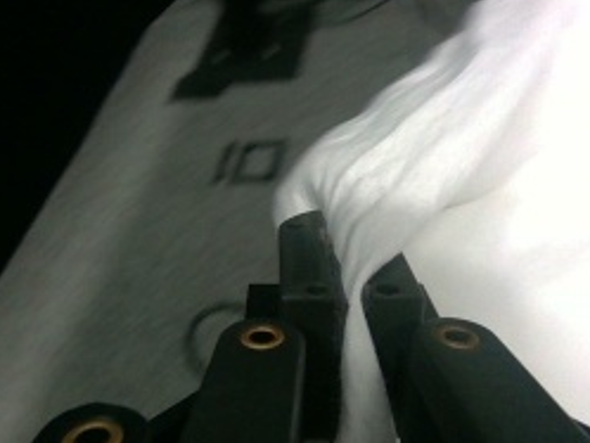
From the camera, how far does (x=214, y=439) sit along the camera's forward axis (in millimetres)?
54

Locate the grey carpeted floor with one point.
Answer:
(136,228)

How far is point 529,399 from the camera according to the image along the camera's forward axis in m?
0.061

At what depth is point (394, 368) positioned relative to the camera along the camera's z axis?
0.081 metres

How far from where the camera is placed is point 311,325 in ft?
0.268

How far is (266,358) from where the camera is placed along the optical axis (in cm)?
6.8

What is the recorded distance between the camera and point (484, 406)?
6.0 cm
